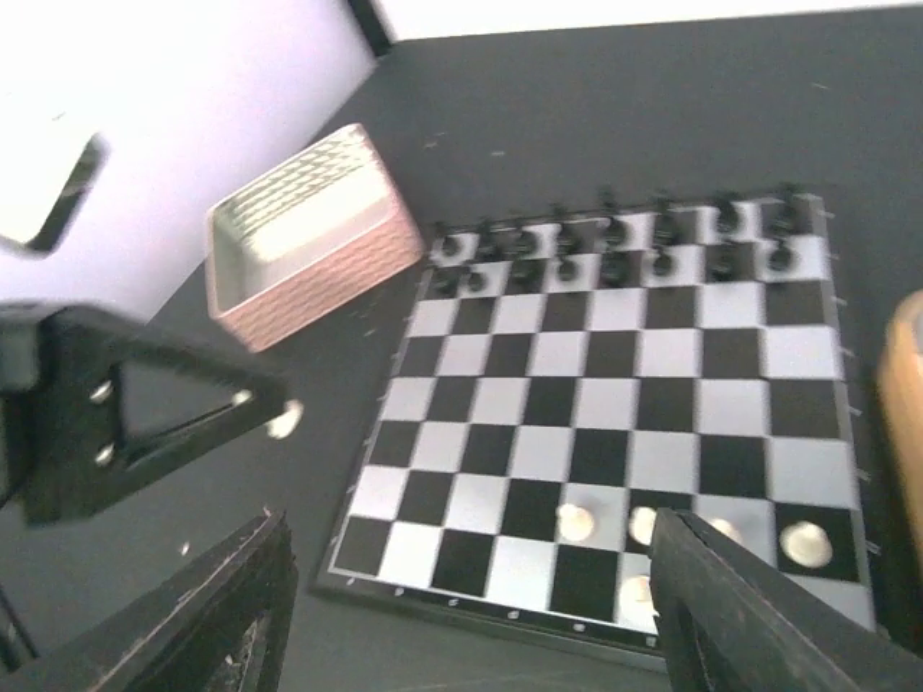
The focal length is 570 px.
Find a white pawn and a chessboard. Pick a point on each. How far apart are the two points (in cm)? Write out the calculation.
White pawn: at (574, 519), depth ≈ 26.7 cm
Chessboard: at (607, 366), depth ≈ 32.0 cm
Gap in the image plane ≈ 7.7 cm
Depth gap = 32.0 - 26.7 = 5.3 cm
Total distance = sqrt(gap in the image plane^2 + depth gap^2) = sqrt(7.7^2 + 5.3^2) = 9.3 cm
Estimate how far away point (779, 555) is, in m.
0.237
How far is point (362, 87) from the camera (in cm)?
69.4
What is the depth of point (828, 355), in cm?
27.7
